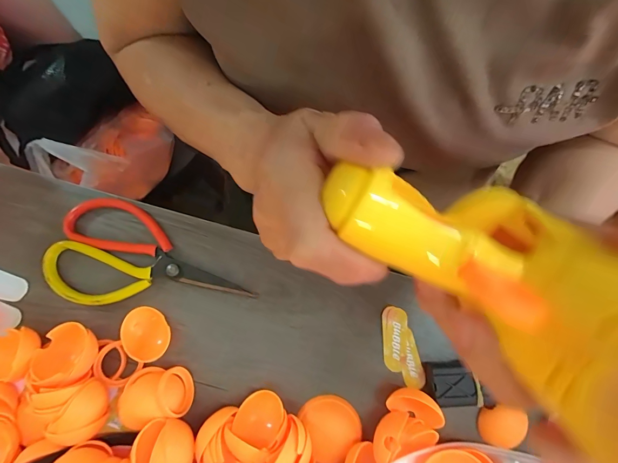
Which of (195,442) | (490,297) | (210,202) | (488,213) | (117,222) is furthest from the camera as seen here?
(210,202)

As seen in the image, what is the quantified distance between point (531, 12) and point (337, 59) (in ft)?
0.306

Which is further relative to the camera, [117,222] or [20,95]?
[20,95]

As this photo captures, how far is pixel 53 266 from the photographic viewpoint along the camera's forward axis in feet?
0.871

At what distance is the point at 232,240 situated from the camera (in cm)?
28.2

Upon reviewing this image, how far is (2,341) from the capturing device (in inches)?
9.69

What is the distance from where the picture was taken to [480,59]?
0.163 m

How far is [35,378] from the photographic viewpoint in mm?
226

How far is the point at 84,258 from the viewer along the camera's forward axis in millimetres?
277

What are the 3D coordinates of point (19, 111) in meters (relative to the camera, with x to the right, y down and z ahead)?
(-0.422, -0.175, 0.450)

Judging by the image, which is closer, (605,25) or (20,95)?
(605,25)

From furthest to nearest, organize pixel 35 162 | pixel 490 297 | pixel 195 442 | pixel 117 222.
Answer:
pixel 35 162 → pixel 117 222 → pixel 195 442 → pixel 490 297

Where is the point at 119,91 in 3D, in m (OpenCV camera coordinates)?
(-0.320, -0.236, 0.519)

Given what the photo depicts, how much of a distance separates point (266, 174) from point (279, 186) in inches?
0.48

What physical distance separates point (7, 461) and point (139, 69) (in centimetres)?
29.7

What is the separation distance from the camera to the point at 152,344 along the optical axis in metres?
0.253

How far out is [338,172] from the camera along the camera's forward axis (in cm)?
12.0

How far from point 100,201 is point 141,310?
4.22 inches

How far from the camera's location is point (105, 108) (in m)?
0.506

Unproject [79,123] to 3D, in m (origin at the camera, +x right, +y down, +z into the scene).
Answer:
(-0.355, -0.167, 0.476)

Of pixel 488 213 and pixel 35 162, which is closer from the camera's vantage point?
pixel 488 213

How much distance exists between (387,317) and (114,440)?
0.780ft
